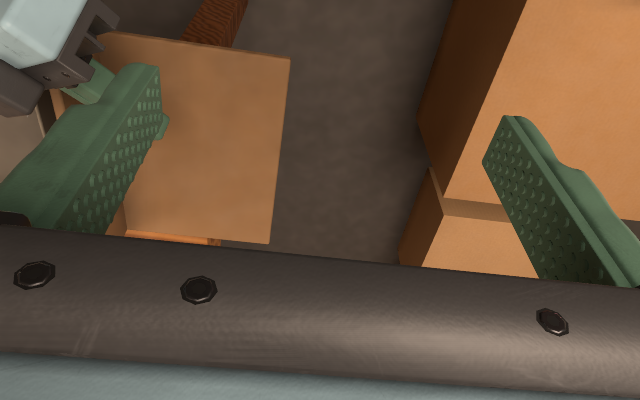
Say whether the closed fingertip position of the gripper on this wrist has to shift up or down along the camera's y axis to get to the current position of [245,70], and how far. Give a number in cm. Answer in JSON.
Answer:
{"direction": "up", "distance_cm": 8.1}

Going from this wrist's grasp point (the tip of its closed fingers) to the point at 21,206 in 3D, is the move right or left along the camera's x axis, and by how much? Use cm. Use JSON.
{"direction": "left", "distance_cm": 5.9}

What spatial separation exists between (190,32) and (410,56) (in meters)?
0.605

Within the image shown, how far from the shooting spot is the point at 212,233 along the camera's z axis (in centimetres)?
50.0

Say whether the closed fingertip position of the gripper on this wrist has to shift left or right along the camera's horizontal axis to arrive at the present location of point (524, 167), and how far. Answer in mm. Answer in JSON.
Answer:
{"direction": "right", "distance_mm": 56}

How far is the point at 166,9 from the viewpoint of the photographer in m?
1.046

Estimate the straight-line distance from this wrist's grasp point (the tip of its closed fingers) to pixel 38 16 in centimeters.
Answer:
17.9

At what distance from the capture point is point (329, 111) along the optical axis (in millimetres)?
1217

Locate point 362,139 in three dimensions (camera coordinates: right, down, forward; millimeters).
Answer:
(120, -171, 1274)

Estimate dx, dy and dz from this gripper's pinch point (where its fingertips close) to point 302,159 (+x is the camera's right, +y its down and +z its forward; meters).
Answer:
(-0.056, -0.091, 1.167)

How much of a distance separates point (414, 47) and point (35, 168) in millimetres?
1118

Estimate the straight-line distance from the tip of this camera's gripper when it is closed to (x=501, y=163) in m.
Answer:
0.057

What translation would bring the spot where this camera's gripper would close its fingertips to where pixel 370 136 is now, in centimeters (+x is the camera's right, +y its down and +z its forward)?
(13.8, -15.1, 111.8)

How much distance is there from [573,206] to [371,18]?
3.420ft

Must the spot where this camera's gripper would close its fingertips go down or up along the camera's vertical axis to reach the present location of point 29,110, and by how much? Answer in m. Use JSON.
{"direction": "up", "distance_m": 0.025}

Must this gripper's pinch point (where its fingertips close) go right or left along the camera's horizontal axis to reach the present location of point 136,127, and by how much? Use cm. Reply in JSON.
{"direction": "left", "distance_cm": 5.4}

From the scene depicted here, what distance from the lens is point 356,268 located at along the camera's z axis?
67 millimetres

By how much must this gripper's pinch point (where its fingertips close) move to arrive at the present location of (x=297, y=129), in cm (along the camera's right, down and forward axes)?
(-6.7, -16.9, 110.2)

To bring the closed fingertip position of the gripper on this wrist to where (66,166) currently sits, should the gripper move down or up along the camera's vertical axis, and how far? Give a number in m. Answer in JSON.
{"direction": "down", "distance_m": 0.020}

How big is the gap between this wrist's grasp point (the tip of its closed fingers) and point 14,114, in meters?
0.222
